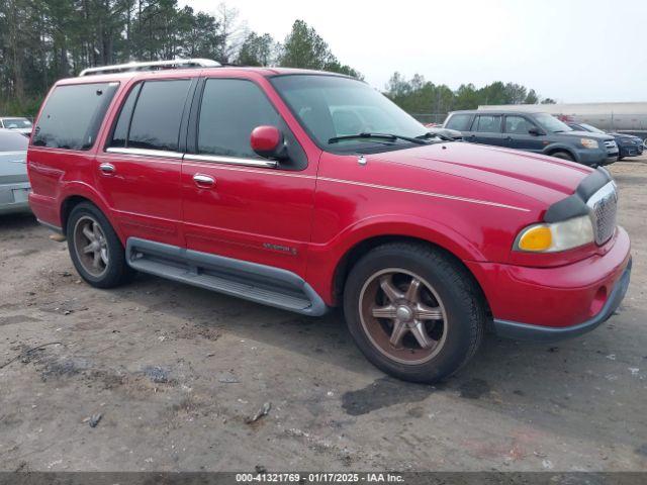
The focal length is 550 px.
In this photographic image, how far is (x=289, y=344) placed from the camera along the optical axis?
4.01 meters

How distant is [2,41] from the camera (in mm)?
44688

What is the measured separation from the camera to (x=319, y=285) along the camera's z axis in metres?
3.61

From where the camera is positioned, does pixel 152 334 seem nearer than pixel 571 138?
Yes

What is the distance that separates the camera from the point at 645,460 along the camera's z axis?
2648mm

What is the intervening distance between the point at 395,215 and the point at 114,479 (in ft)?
6.52

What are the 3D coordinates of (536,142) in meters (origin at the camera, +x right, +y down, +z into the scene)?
(5.05, -2.36, 13.01)

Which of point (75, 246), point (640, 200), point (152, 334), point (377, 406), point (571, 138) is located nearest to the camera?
point (377, 406)

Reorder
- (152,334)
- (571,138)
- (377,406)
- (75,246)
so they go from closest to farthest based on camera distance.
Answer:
(377,406), (152,334), (75,246), (571,138)

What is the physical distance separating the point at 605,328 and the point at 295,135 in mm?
2740

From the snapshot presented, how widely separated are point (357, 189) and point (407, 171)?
0.32m

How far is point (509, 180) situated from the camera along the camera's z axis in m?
3.10

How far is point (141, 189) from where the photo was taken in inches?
177

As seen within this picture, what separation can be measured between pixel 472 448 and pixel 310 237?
5.16 feet

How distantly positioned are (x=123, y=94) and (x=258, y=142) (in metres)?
1.99

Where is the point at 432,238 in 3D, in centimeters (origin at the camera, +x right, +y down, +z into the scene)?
(61, -2, 308)

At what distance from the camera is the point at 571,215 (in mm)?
2957

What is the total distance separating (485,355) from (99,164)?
3.55 meters

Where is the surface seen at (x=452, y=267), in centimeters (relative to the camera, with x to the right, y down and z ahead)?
(73, 14, 311)

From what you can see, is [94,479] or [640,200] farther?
[640,200]

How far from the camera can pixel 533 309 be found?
290 centimetres

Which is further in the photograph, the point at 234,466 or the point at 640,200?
the point at 640,200

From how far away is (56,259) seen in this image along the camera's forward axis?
6.49 metres
